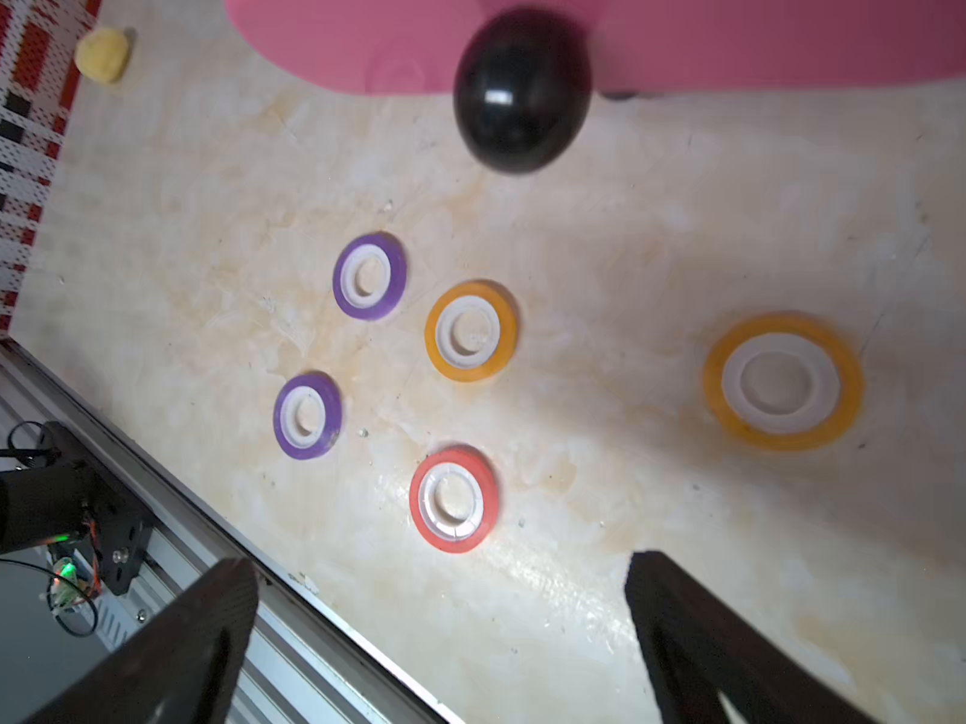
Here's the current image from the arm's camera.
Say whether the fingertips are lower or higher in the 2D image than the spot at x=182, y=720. higher
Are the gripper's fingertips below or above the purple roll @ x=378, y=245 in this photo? below
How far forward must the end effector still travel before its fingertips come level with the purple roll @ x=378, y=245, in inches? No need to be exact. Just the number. 9
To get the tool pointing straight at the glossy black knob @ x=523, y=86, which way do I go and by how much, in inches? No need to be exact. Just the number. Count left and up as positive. (-1, 4)
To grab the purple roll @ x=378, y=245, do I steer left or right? left
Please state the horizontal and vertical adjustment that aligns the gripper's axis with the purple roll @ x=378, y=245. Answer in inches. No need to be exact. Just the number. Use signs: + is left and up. (2, 1)
